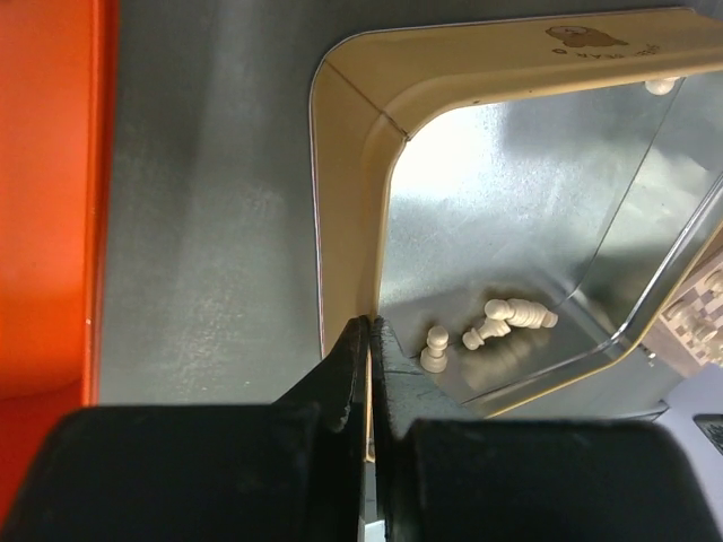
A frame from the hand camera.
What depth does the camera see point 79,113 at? ~11.8 centimeters
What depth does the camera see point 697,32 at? ~15.4 centimeters
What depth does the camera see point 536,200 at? ~22.6 centimeters
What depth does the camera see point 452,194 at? ~20.0 centimeters
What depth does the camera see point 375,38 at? ~13.4 centimeters
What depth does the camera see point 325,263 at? ~17.5 centimeters
